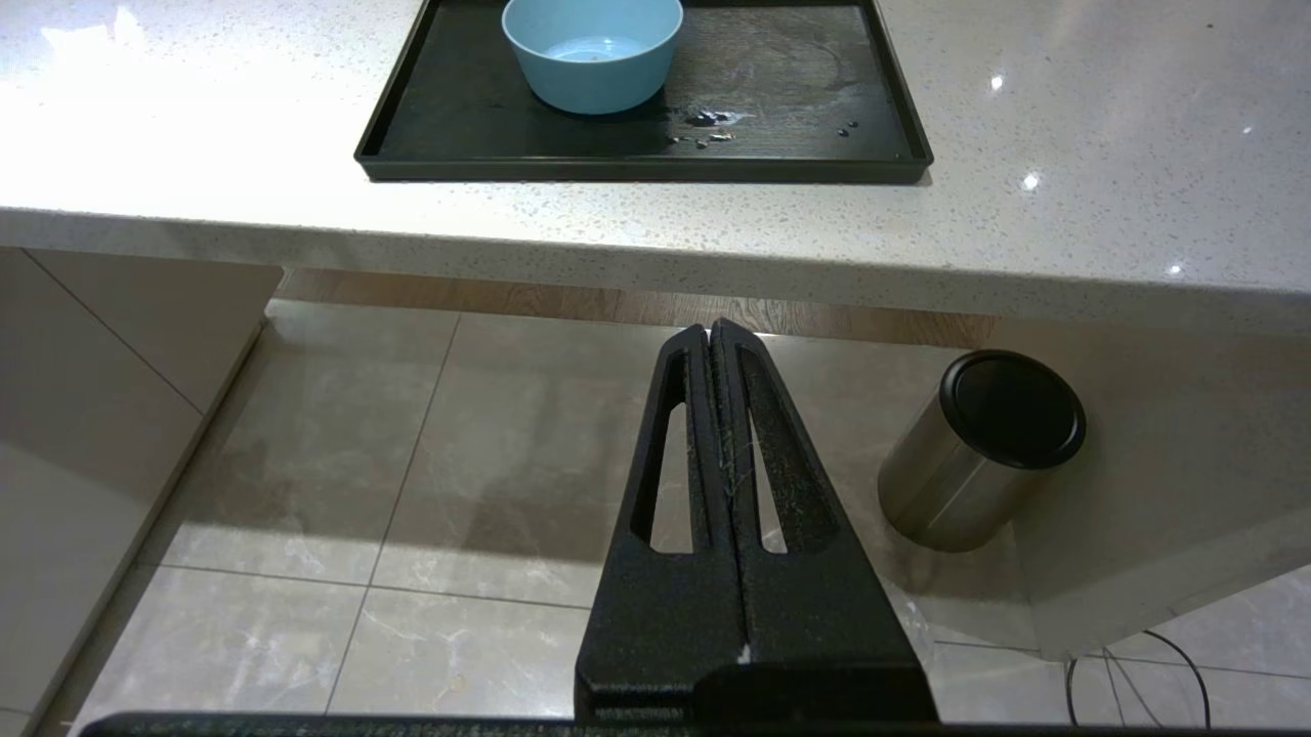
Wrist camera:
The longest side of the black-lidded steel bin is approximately 14.5 inches.
